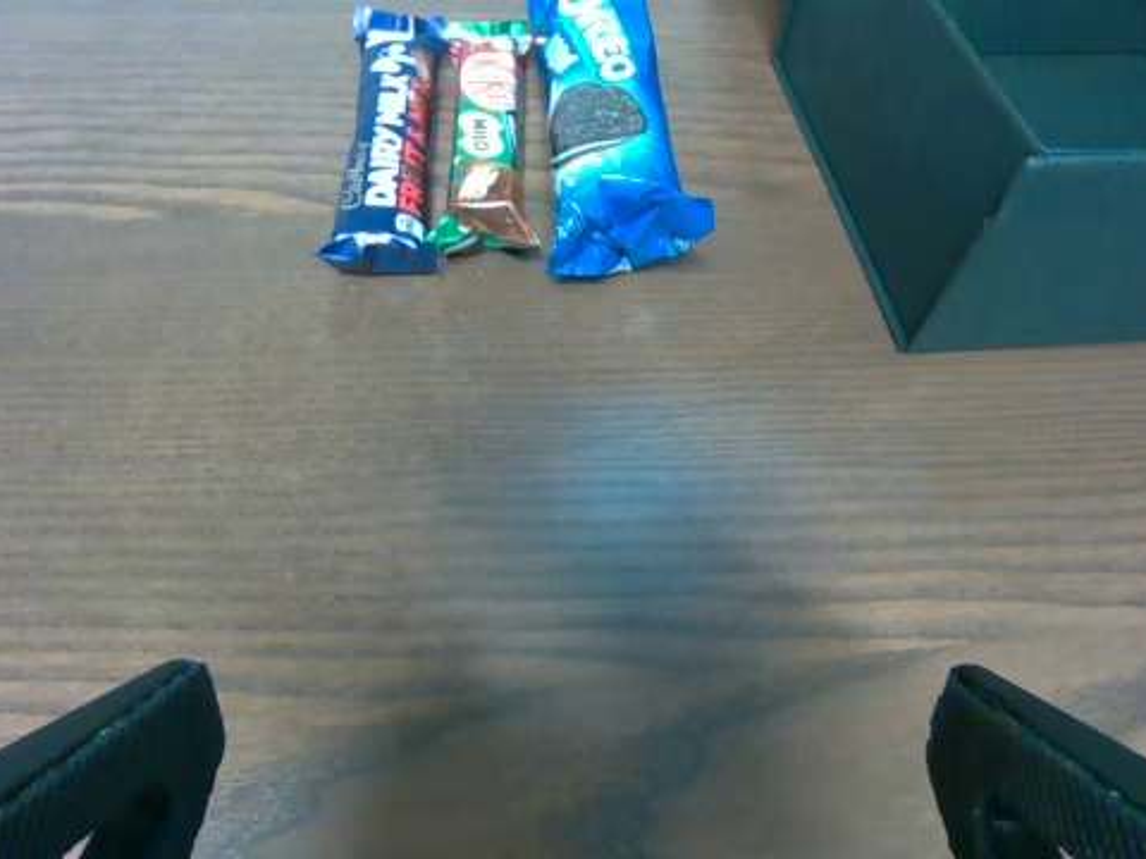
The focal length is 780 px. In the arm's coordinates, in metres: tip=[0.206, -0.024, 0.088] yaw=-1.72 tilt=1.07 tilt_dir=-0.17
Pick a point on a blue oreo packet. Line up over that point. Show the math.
Blue oreo packet: pixel (636, 223)
Where the gripper would land: (540, 828)
Offset right in the image ≈ 0.026 m
Offset up in the image ≈ 0.177 m
Image right, in the arm's axes = (cos(yaw), sin(yaw)) = (cos(-1.72), sin(-1.72)) = (-0.149, -0.989)
Image up, in the arm's axes = (-sin(yaw), cos(yaw)) = (0.989, -0.149)
Move = offset right × image right + offset up × image up = 0.026 × (-0.149, -0.989) + 0.177 × (0.989, -0.149) = (0.171, -0.052) m
New position = tip + move = (0.206, -0.024) + (0.171, -0.052) = (0.377, -0.076) m
Length of the move = √(0.171² + (-0.052)²) = 0.179 m
Lined up before the move (within 0.02 m)? 0.179 ≥ 0.02, so no
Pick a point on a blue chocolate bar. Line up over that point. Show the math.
Blue chocolate bar: pixel (376, 246)
Where the gripper would land: (540, 828)
Offset right in the image ≈ -0.060 m
Offset up in the image ≈ 0.173 m
Image right, in the arm's axes = (cos(yaw), sin(yaw)) = (cos(-1.72), sin(-1.72)) = (-0.149, -0.989)
Image up, in the arm's axes = (-sin(yaw), cos(yaw)) = (0.989, -0.149)
Move = offset right × image right + offset up × image up = -0.060 × (-0.149, -0.989) + 0.173 × (0.989, -0.149) = (0.180, 0.034) m
New position = tip + move = (0.206, -0.024) + (0.180, 0.034) = (0.386, 0.010) m
Length of the move = √(0.180² + 0.034²) = 0.183 m
Lined up before the move (within 0.02 m)? 0.183 ≥ 0.02, so no
